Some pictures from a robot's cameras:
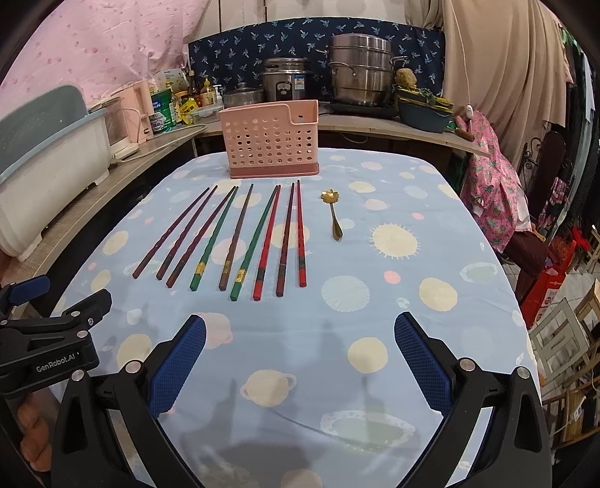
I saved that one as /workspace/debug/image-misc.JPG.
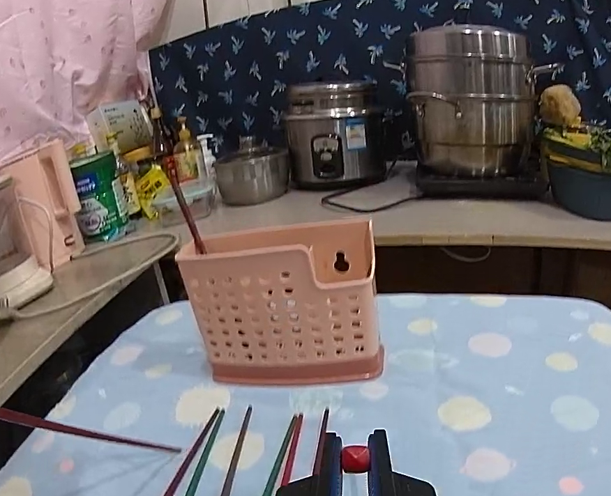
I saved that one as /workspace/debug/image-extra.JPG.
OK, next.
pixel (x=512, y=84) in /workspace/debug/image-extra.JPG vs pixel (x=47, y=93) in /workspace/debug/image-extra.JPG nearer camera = Pixel (x=512, y=84) in /workspace/debug/image-extra.JPG.
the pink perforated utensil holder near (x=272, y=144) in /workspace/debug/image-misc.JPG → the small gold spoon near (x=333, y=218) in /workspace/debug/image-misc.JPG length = 199 millimetres.
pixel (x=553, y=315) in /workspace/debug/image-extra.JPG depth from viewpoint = 459 millimetres.
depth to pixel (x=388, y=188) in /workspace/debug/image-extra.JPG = 1007 millimetres.
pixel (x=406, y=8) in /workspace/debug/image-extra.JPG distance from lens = 1059 millimetres.
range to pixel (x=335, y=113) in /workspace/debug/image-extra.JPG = 963 millimetres.
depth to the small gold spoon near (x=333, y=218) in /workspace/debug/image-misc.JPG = 329 millimetres.
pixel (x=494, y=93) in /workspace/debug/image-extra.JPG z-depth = 764 millimetres.
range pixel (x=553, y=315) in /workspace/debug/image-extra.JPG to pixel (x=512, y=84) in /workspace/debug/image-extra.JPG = 527 millimetres.
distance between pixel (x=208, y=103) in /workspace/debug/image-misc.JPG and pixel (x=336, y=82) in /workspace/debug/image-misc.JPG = 655 millimetres.
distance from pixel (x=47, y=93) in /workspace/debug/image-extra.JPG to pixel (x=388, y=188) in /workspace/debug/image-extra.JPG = 897 millimetres.
